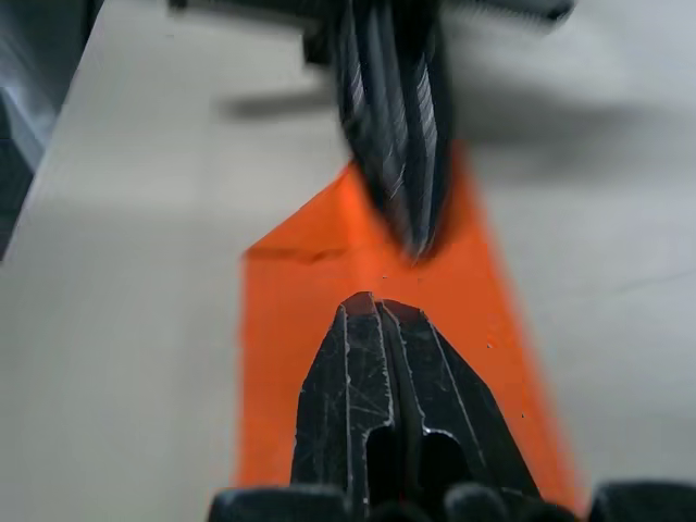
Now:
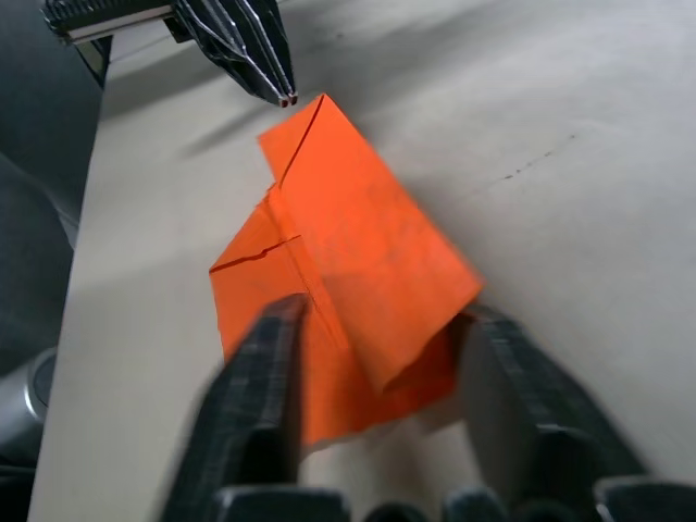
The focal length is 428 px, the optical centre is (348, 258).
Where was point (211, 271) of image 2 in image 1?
[250, 251]
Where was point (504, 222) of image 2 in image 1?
[617, 346]
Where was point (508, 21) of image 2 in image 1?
[650, 94]
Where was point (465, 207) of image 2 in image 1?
[576, 306]
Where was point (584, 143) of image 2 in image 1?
out of view
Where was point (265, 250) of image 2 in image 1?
[324, 252]
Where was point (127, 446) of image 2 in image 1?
[87, 468]
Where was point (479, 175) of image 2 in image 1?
[596, 273]
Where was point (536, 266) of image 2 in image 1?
[647, 419]
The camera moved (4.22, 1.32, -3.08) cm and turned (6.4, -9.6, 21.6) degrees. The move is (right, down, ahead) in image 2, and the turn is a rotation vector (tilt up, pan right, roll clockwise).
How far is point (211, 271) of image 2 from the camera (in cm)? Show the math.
Same point in image 1: (250, 251)
Lens distortion: small
With the camera's turn undone = (250, 251) rotated by (-6.4, 9.6, -21.6) degrees = (334, 320)
Disparity in x = 334 - 211 = 123 px
Pixels from centre = 334 - 348 = -14 px
Depth = (focal length * move right - pixels from centre * move ahead) / disparity = (428 * 4.22 - (-14) * (-3.08)) / 123 = (1806.16 - 43.12) / 123 = 1763.04 / 123 = 14.3 cm
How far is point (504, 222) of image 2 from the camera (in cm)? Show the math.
Same point in image 1: (617, 346)
Lens distortion: small
With the camera's turn undone = (617, 346) rotated by (-6.4, 9.6, -21.6) degrees = (761, 274)
Disparity in x = 761 - 504 = 257 px
Pixels from centre = 761 - 348 = 413 px
Depth = (focal length * move right - pixels from centre * move ahead) / disparity = (428 * 4.22 - 413 * (-3.08)) / 257 = (1806.16 - (-1272.04)) / 257 = 3078.2 / 257 = 12.0 cm
